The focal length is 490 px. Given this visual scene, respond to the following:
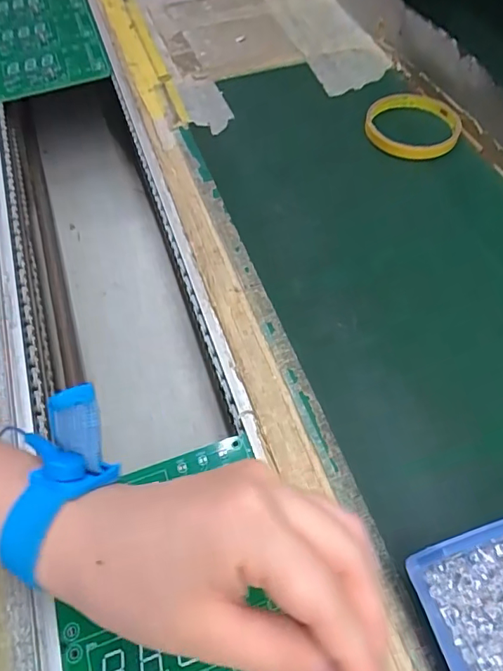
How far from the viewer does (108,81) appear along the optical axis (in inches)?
21.79

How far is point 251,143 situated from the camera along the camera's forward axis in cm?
45.9

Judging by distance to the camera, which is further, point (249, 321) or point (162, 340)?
point (162, 340)

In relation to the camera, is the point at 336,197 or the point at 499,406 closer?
the point at 499,406

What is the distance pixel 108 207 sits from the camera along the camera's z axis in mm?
601

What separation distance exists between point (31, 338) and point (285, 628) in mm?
279

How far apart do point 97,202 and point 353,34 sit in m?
0.35

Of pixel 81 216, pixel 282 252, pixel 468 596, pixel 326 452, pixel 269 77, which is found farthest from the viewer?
pixel 81 216

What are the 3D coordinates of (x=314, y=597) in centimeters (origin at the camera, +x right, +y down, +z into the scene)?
(2.0, 8.3, 15.7)

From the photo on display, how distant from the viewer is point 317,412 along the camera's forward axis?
0.998 feet

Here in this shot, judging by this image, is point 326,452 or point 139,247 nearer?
point 326,452

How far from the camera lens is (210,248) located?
0.38 m

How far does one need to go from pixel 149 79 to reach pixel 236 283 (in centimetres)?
29.7

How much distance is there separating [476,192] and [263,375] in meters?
0.25

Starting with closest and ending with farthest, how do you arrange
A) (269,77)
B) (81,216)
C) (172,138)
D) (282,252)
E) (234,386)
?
(234,386) < (282,252) < (172,138) < (269,77) < (81,216)

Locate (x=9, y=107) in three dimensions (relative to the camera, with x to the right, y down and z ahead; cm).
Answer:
(-27.9, -26.3, 56.9)

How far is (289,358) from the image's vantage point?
0.33 meters

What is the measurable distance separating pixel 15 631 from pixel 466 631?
22.1 centimetres

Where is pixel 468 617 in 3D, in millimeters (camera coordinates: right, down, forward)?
(102, 133, 233)

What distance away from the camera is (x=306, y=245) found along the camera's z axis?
0.39 meters

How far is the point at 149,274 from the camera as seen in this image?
0.53 metres

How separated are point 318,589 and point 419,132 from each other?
407 millimetres

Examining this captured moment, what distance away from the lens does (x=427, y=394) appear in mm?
322
